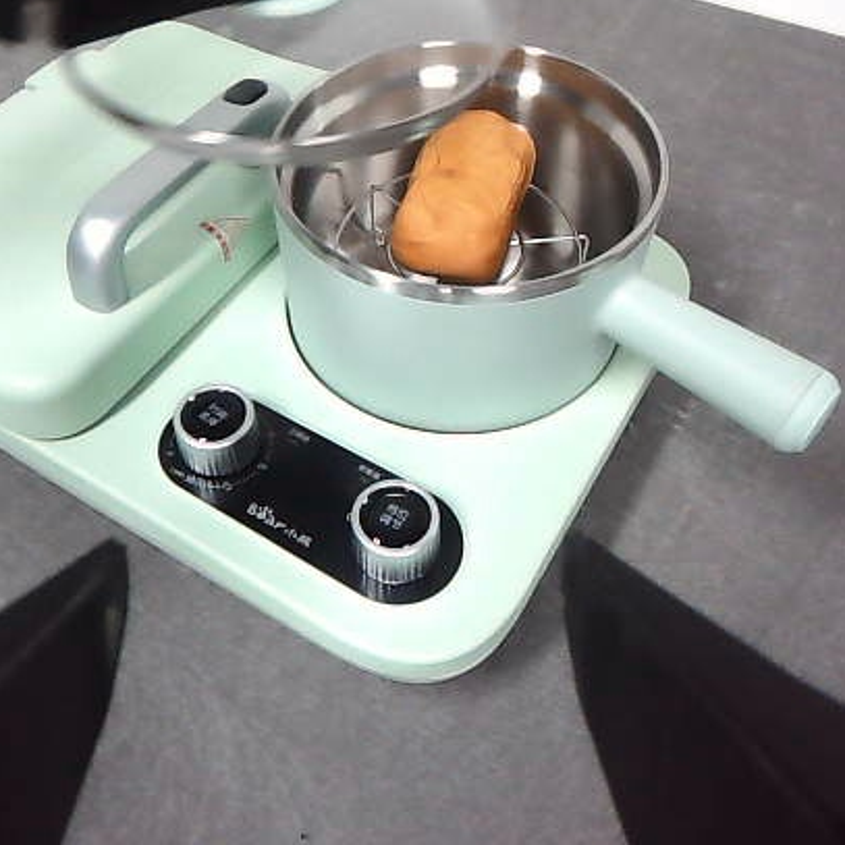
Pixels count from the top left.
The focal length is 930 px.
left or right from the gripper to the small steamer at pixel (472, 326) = Right
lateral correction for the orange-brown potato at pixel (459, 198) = Right 4.5 cm
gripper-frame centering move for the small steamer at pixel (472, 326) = Right 4.6 cm; down 4.4 cm
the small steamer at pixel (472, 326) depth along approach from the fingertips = 21.2 cm
